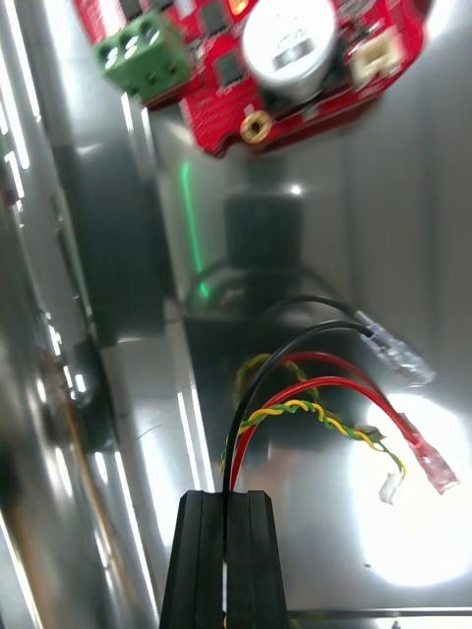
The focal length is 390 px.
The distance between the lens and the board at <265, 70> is 2.7 in.
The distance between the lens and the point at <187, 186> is 4.0 in.
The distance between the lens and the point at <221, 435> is 4.6 in.
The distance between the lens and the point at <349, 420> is 4.4 in.
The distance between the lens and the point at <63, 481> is 4.3 in.
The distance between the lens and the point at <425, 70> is 3.5 in.
